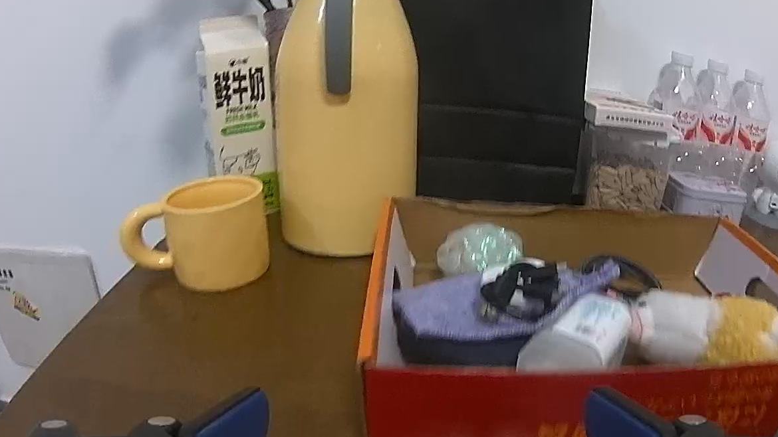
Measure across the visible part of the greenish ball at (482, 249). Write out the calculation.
True size ≈ 7.0 cm
Edges: (437, 250), (523, 249)
Size in the image = sqrt((523 - 437)^2 + (250 - 249)^2) = 86 px
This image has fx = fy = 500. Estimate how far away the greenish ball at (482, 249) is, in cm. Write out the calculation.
Depth = focal length * true size / size in the image = 500 * 7.0 / 86 = 40.7 cm
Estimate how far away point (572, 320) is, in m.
0.264
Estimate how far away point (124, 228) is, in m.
0.390
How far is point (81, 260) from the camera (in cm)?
78.4
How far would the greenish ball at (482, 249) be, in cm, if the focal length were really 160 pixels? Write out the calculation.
Depth = focal length * true size / size in the image = 160 * 7.0 / 86 = 13.0 cm
